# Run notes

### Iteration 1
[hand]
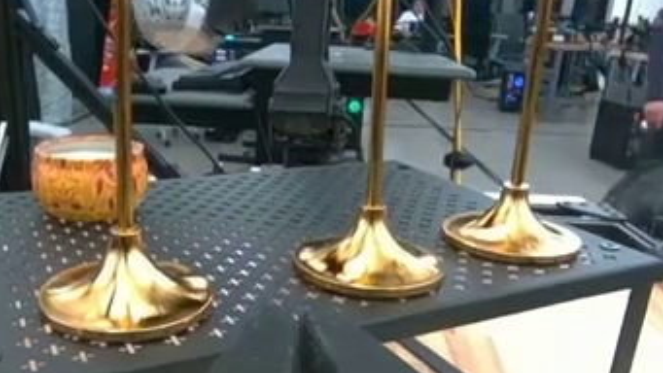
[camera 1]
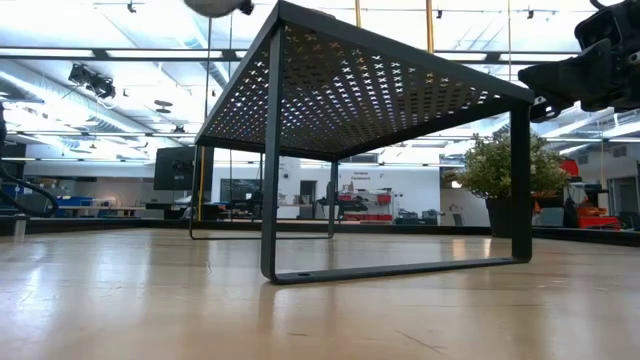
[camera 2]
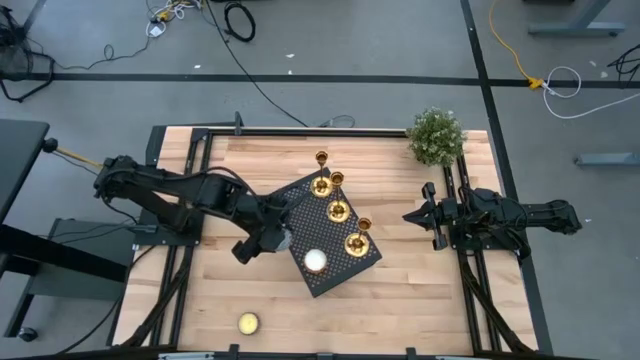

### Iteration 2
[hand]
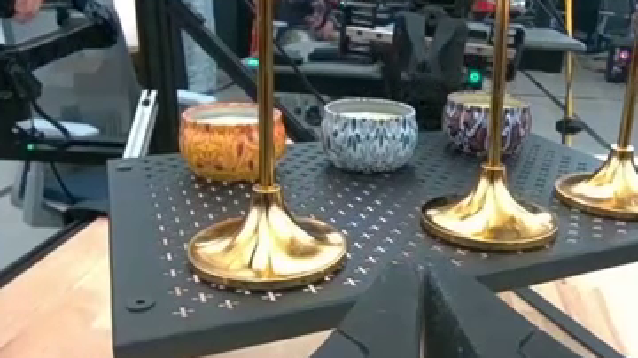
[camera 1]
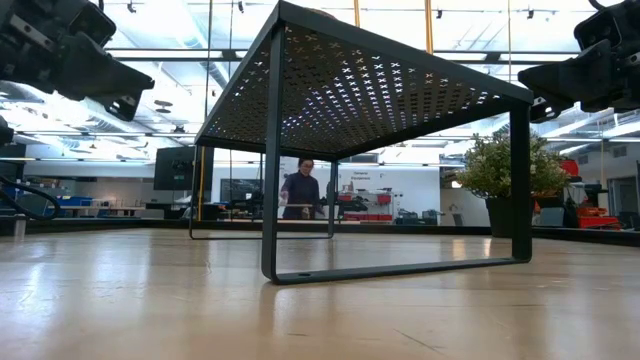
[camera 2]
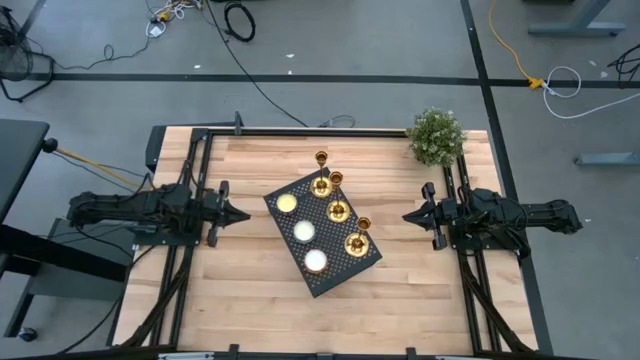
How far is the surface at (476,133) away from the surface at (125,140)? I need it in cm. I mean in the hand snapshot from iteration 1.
The actual distance between the surface at (476,133) and the surface at (125,140) is close to 554.4 centimetres.
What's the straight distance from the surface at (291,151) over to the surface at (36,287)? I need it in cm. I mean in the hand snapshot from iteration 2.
A string stretched from the surface at (291,151) to the surface at (36,287) would measure 26.7 centimetres.
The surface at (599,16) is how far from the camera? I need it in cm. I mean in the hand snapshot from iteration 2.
Relative to the camera, the surface at (599,16) sits at a depth of 571.8 centimetres.
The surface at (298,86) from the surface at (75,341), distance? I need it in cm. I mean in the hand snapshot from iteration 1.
The Euclidean distance from the surface at (298,86) to the surface at (75,341) measures 54.8 centimetres.
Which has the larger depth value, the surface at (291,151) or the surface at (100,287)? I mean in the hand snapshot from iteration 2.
Comparing how far the surface at (291,151) and the surface at (100,287) are from the camera, the farther is the surface at (100,287).
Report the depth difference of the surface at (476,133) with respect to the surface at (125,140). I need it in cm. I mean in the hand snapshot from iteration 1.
The surface at (476,133) is more remote from the camera than the surface at (125,140) by 537.9 centimetres.
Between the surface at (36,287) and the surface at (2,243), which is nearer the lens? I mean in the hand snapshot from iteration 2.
Out of the surface at (2,243) and the surface at (36,287), closest to the camera is the surface at (36,287).
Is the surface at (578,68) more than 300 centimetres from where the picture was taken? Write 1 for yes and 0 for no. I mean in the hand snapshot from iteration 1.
1
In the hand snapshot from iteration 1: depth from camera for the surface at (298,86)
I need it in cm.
Seen from the camera, the surface at (298,86) lies at a depth of 72.5 centimetres.
